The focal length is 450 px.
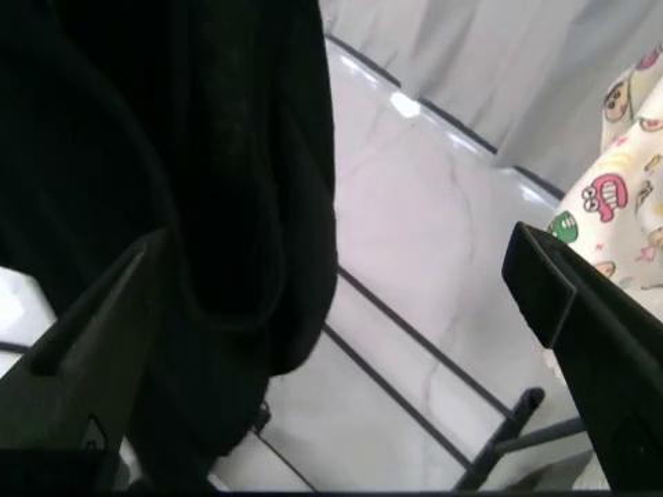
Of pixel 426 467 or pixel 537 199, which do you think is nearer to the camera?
pixel 426 467

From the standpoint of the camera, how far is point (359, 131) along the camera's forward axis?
59.38 inches

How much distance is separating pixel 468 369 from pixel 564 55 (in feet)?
2.821

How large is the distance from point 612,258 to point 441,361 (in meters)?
0.710

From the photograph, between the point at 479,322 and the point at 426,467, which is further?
the point at 479,322

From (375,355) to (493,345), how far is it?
32.4 cm

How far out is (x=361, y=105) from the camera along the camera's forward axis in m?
1.566

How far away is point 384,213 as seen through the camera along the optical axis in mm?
1356

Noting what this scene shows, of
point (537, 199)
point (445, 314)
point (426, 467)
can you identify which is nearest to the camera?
point (426, 467)

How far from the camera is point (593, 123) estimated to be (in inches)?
50.86

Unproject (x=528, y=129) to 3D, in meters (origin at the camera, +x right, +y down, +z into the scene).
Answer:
(0.594, -0.362, 1.379)

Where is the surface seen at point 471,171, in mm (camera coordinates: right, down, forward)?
(456, -251, 1484)

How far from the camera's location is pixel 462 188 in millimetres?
1446

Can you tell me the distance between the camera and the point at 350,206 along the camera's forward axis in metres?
1.353

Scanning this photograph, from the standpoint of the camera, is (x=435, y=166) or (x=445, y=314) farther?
(x=435, y=166)

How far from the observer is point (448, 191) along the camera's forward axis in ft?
4.698

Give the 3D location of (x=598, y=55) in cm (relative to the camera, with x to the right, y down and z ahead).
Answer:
(68.8, -49.7, 117.8)

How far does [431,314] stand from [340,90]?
33.80 inches

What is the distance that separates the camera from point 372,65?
163.6 centimetres

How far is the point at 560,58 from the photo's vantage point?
121.1 centimetres

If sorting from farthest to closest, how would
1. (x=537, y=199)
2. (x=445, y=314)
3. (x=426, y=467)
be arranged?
1. (x=537, y=199)
2. (x=445, y=314)
3. (x=426, y=467)

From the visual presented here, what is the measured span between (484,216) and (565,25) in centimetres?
54.7

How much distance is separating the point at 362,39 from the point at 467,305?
1.018 meters
